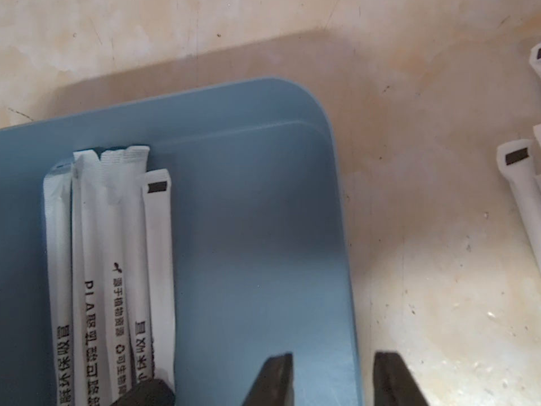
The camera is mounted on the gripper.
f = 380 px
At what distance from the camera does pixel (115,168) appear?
212 mm.
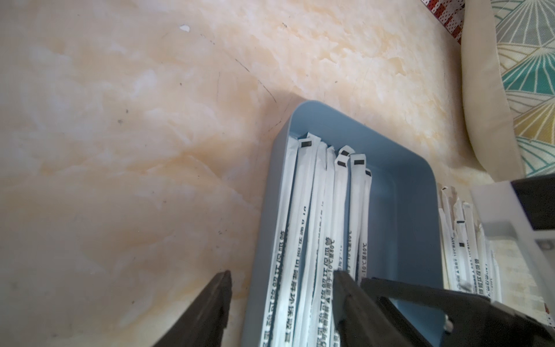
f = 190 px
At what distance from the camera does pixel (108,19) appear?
125 mm.
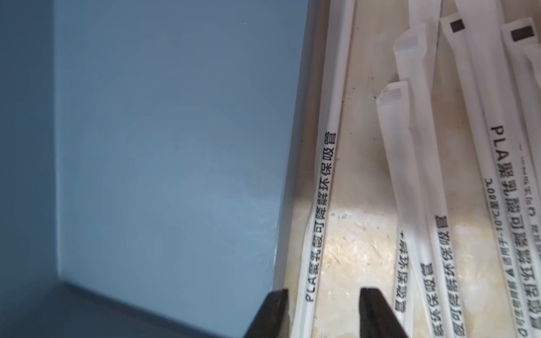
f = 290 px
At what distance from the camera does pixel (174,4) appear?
167 mm.
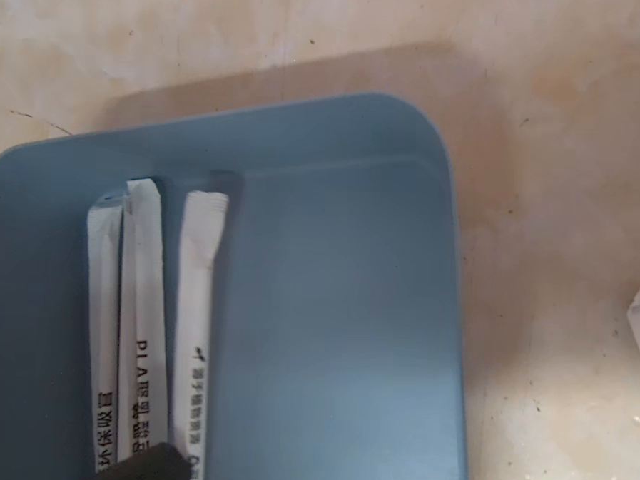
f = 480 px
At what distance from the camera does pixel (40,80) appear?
270 mm.
